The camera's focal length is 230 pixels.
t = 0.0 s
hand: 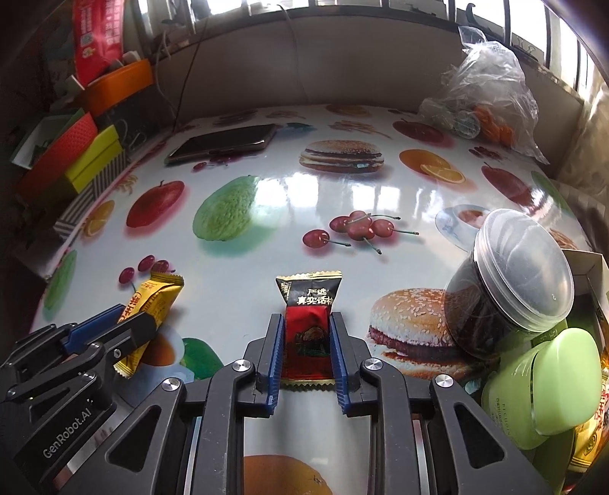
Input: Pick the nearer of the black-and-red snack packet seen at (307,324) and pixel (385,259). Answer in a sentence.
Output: It's the black-and-red snack packet seen at (307,324).
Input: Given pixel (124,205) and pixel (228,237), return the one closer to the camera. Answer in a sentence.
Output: Pixel (228,237) is nearer.
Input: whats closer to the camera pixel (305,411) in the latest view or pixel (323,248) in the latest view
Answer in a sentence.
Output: Pixel (305,411) in the latest view is closer to the camera.
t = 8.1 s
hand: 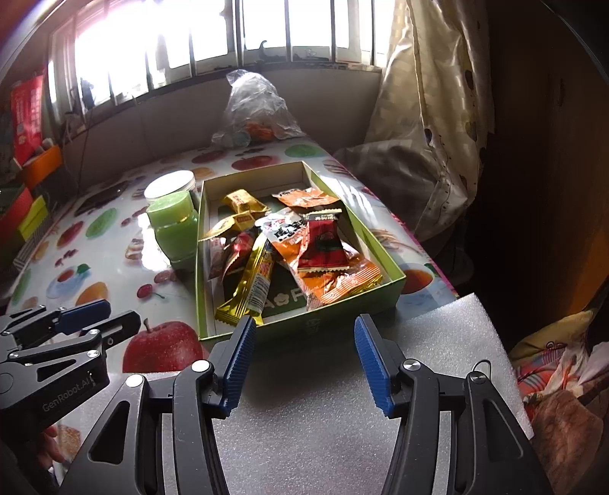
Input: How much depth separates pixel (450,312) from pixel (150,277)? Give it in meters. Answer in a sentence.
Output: My estimate is 0.055 m.
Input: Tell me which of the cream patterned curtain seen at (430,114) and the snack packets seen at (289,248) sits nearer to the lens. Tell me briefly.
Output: Going with the snack packets.
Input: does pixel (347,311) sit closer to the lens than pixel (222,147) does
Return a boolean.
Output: True
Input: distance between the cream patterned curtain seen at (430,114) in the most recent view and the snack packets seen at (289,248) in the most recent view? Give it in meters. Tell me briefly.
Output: Around 0.540 m, point to point.
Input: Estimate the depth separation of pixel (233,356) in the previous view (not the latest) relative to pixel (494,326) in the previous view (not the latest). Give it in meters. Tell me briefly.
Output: 0.044 m farther.
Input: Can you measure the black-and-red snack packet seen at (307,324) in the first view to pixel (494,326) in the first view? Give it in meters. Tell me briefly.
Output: Roughly 0.094 m in a straight line.
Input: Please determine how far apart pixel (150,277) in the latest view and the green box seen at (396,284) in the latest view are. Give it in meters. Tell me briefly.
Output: About 0.239 m, straight-line.
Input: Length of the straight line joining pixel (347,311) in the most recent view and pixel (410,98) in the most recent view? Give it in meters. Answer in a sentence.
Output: I get 0.716 m.
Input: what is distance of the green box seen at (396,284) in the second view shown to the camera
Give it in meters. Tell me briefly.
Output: Around 0.155 m.
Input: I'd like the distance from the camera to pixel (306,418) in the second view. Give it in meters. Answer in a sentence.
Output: I'd say 0.122 m.
